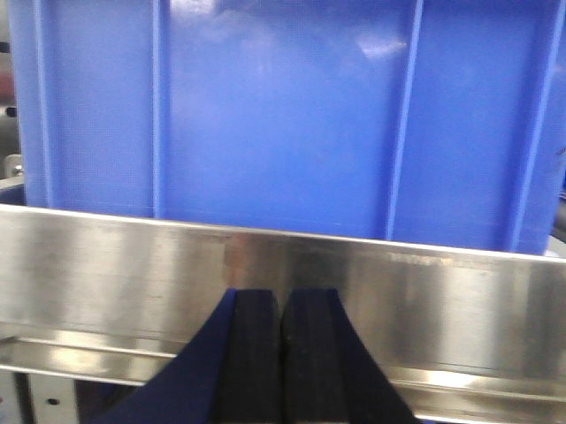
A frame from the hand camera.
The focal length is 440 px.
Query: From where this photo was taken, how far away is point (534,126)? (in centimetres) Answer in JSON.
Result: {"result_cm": 21.6}
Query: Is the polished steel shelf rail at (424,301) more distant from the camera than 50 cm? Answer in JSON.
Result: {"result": false}
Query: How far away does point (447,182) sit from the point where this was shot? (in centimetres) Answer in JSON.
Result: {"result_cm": 22.5}
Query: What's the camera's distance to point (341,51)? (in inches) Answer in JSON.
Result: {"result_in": 8.5}
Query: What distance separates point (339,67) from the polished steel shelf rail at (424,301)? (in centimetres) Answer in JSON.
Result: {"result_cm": 12.4}
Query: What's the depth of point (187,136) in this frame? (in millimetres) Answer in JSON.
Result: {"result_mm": 234}
